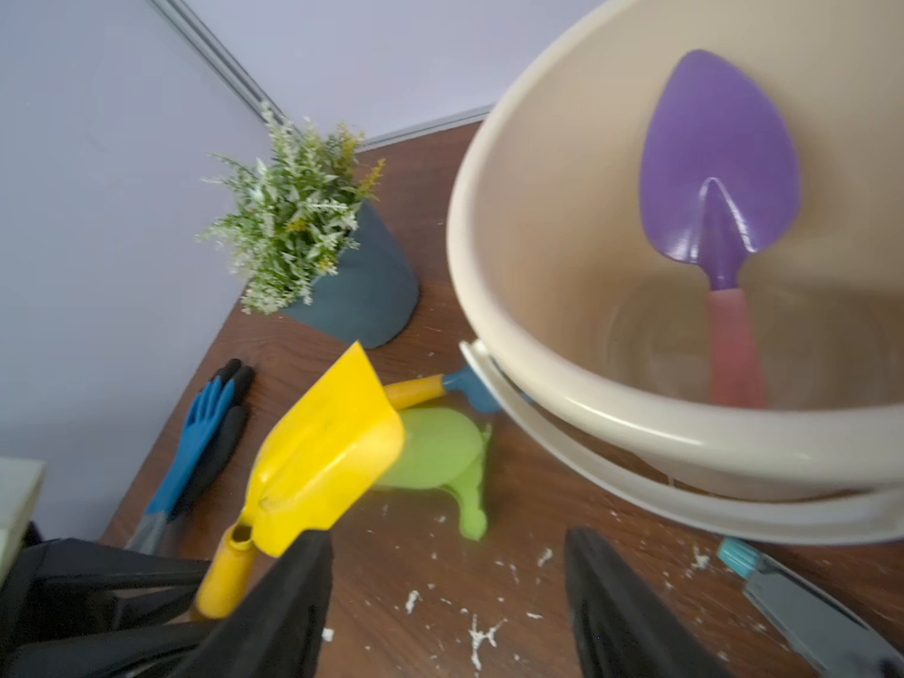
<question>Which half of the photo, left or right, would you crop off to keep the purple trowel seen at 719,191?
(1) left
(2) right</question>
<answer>1</answer>
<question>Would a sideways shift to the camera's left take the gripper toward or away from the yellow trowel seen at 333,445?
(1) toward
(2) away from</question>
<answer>1</answer>
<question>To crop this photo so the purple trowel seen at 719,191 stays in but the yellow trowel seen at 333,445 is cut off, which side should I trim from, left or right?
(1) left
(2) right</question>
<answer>1</answer>
